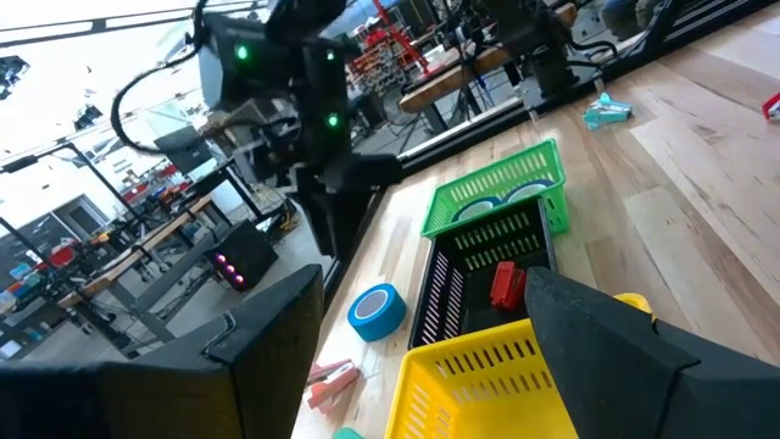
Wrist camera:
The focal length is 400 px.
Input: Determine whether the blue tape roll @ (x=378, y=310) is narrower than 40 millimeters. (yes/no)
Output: No
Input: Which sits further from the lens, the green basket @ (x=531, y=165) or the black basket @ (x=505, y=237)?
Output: The green basket
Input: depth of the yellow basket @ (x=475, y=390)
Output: Approx. 273 millimeters
